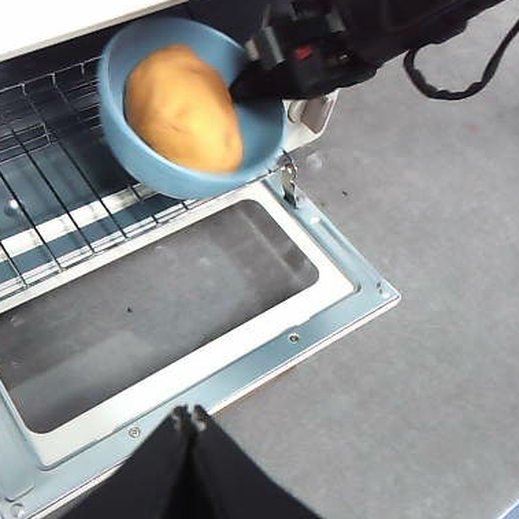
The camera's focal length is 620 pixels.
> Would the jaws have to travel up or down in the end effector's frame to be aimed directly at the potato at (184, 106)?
Up.
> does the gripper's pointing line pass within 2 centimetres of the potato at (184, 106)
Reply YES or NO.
NO.
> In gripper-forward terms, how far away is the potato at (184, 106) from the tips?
30.3 centimetres.
